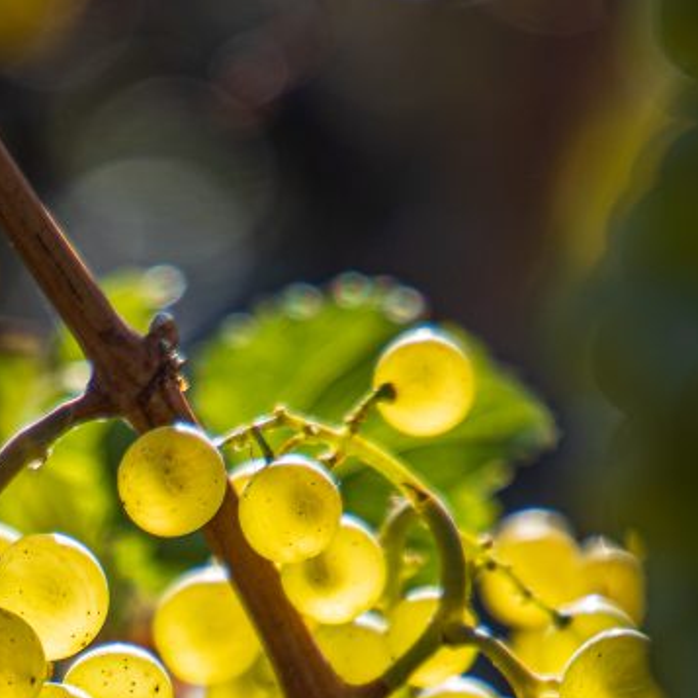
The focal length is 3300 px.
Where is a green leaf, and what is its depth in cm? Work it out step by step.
Pixel: (339, 370)
Edge pixels: (218, 333), (542, 450)
Apparent size = √((542 − 218)² + (450 − 333)²) = 344 px
True size ≈ 4.2 cm
Depth = focal length × true size ÷ apparent size = 3300 × 4.2 ÷ 344 = 40.3 cm
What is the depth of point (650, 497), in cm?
28.3
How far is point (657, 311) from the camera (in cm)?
28.4
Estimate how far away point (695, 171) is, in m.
0.284
